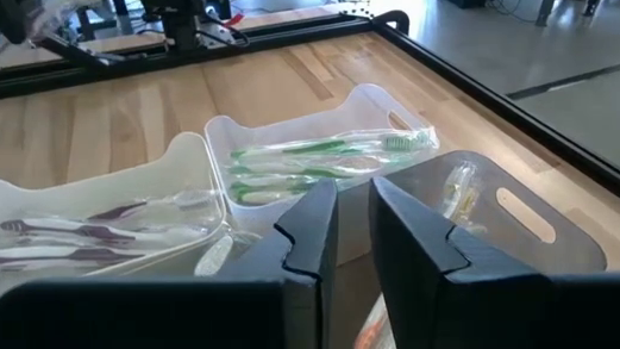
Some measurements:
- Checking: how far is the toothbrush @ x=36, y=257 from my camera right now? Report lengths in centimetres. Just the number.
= 29
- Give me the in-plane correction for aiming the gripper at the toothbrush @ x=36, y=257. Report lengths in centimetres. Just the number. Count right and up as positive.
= [-23, -14]
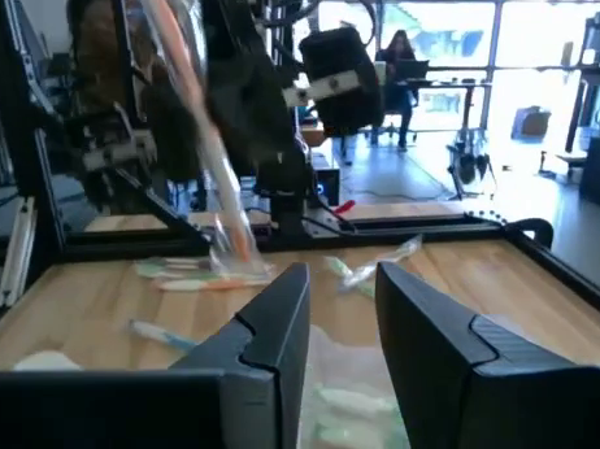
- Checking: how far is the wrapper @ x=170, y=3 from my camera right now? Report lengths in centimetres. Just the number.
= 24
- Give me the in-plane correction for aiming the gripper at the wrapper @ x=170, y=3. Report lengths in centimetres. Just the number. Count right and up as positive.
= [-9, 8]
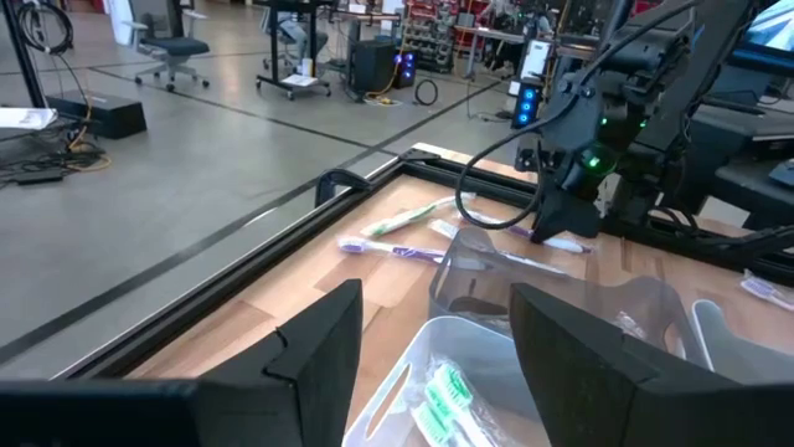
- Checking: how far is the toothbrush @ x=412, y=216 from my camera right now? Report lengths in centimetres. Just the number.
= 55
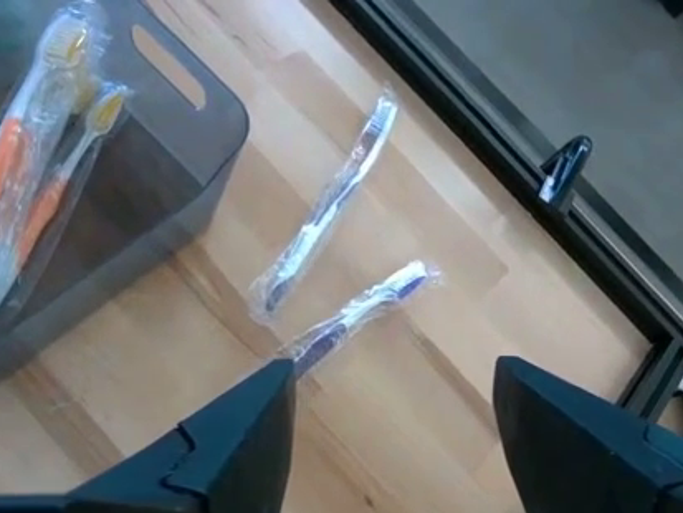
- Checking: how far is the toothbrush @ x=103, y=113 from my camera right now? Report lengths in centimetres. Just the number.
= 29
